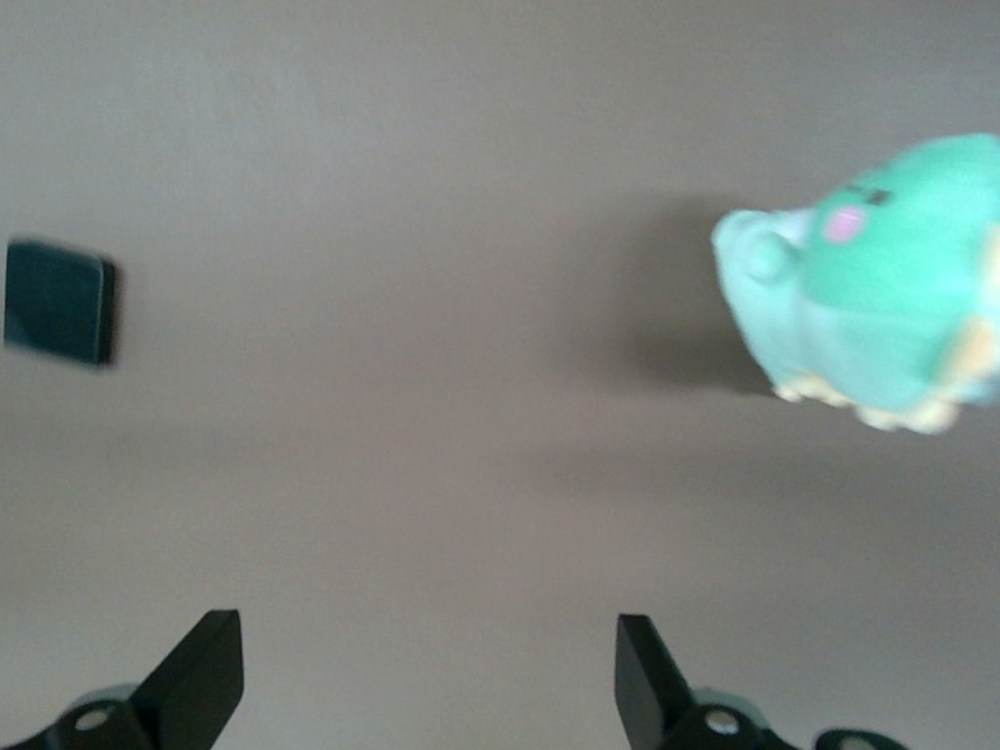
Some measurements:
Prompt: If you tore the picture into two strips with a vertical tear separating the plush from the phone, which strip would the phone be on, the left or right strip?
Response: Left.

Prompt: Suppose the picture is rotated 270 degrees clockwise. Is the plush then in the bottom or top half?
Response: Top.

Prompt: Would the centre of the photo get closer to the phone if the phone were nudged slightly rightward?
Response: Yes.

